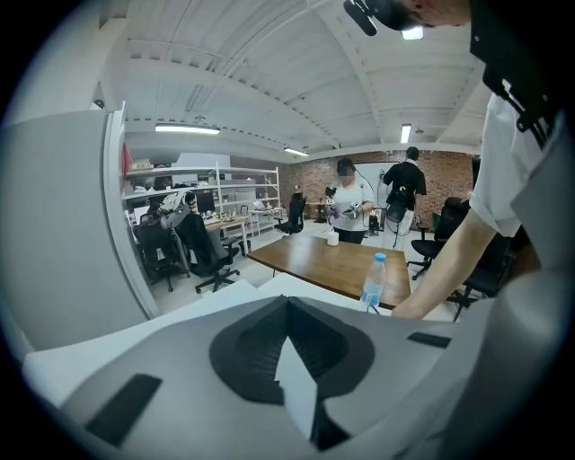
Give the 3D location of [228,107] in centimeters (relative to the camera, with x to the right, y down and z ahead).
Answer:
(-120.6, -244.4, 210.1)

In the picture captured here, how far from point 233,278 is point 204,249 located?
0.823 meters

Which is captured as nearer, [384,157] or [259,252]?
[259,252]

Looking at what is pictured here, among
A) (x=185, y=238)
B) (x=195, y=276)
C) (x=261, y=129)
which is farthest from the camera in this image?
(x=261, y=129)

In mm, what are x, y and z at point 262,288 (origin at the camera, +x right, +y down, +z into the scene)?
(-111, 284, 571)

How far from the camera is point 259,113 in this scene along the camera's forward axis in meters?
2.512

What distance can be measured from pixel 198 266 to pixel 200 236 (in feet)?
1.235

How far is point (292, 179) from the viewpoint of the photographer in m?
5.867

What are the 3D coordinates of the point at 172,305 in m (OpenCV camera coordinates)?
(-1.537, 1.055, 1.314)

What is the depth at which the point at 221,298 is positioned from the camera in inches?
6.86

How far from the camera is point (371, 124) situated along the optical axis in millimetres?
2831

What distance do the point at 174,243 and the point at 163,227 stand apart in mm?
965

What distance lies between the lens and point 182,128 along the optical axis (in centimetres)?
181.2

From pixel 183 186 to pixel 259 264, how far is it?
7.921 ft

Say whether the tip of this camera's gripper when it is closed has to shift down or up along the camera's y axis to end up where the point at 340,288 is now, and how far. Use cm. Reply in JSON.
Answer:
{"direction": "down", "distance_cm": 25.6}

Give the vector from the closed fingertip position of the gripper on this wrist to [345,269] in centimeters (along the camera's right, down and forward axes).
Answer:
(34.4, 20.8, 65.1)

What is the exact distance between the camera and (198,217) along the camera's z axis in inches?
47.41

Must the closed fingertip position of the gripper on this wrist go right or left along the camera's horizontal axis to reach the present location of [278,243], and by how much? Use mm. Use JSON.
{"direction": "left", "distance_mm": 92}

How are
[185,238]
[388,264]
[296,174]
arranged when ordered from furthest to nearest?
[296,174], [185,238], [388,264]

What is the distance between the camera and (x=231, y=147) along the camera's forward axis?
11.792 ft

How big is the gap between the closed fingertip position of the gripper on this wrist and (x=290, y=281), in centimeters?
55.7

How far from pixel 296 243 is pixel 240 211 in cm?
414.0

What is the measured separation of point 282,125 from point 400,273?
403.4 cm

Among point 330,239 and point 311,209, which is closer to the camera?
point 330,239

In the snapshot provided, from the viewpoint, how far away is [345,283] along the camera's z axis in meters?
0.635

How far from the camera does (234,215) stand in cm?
260.1

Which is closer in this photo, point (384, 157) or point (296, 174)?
point (384, 157)
